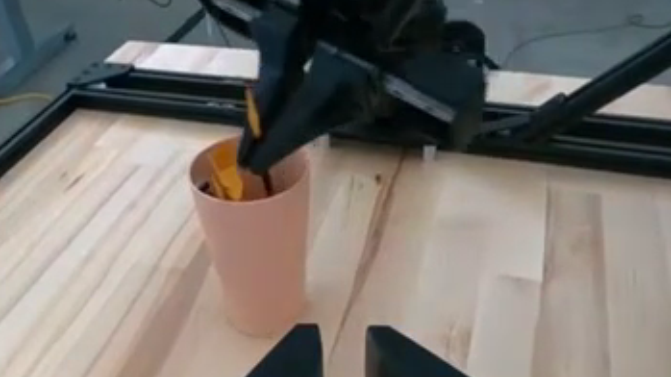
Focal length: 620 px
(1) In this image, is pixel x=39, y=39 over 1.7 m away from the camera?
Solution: yes
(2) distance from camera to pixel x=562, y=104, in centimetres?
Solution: 59.2 cm or so.
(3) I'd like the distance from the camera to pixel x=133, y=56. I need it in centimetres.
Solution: It's 82.3 cm away.
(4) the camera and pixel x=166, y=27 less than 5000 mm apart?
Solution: yes
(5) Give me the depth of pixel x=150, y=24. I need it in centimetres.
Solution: 318.3 cm from the camera.
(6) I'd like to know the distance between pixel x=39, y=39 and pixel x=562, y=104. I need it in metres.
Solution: About 3.032 m apart.
